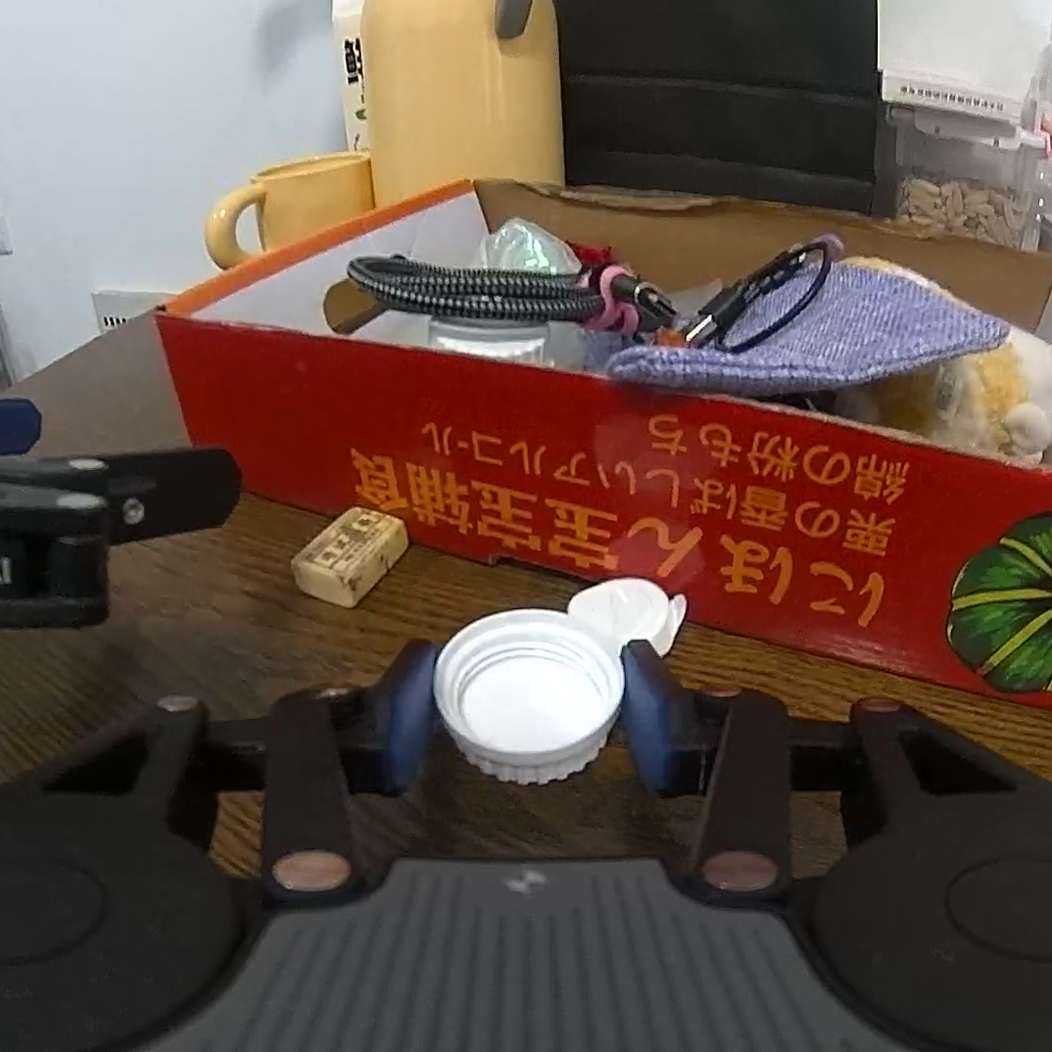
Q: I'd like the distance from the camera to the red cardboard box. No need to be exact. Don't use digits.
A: one hundred sixty-four millimetres
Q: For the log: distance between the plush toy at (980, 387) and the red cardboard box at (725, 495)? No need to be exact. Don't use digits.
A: eighty-one millimetres
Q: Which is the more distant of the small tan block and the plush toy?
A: the small tan block
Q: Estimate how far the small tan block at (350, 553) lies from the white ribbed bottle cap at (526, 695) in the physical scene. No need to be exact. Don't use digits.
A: ninety-five millimetres
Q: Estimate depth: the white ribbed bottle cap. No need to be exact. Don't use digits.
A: one hundred thirty-two millimetres
